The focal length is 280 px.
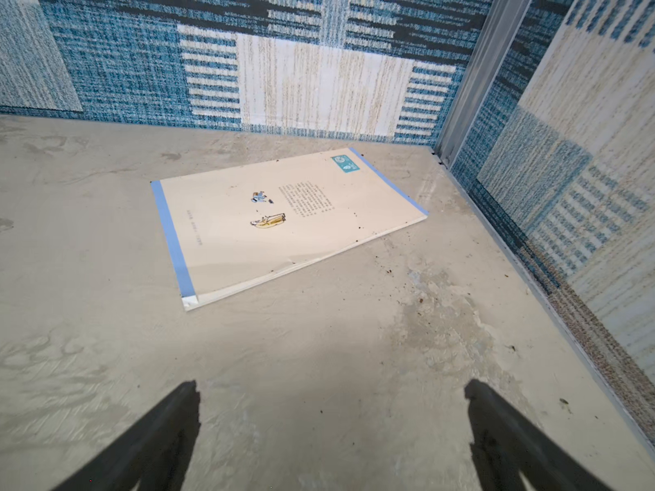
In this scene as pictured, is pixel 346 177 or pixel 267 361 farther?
pixel 346 177

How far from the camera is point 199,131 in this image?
1.260 ft

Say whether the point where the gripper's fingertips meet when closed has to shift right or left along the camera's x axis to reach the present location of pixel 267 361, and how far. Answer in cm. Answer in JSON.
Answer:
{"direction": "left", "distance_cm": 4.5}

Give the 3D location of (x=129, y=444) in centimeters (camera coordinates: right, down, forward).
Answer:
(-4.8, 4.6, 6.9)

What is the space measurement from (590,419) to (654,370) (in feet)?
0.34

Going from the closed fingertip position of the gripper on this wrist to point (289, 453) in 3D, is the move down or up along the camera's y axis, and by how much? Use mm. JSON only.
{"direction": "down", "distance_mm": 64}

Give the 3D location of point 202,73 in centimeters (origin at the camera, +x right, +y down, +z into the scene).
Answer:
(-17.4, -22.4, 38.7)

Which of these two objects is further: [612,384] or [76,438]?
[612,384]

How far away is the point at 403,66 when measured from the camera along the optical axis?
1.369ft

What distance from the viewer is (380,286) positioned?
254 millimetres

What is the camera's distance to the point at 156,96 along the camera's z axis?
39.8 centimetres

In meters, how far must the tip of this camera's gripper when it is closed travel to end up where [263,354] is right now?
0.12

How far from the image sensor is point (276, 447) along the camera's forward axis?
0.16 metres

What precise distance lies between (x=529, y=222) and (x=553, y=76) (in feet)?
0.54

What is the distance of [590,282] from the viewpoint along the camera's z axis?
286 mm

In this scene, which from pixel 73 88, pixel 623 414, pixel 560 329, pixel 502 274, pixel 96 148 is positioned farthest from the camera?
pixel 73 88

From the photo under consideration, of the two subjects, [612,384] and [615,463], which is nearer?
[615,463]

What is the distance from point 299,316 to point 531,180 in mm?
344

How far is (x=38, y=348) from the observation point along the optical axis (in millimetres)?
181

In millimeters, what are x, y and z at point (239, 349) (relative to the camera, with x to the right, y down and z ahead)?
(-63, 69, 198)

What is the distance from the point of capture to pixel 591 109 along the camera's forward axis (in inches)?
11.16

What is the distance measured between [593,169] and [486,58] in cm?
22.3

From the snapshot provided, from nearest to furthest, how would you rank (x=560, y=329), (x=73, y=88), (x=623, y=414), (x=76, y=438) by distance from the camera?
(x=76, y=438), (x=623, y=414), (x=560, y=329), (x=73, y=88)

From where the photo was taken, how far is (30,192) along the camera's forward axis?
0.27 m

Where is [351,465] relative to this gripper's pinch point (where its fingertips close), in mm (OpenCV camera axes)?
(12, 71, 67)

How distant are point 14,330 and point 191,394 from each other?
18.7 centimetres

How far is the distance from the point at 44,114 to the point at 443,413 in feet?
1.92
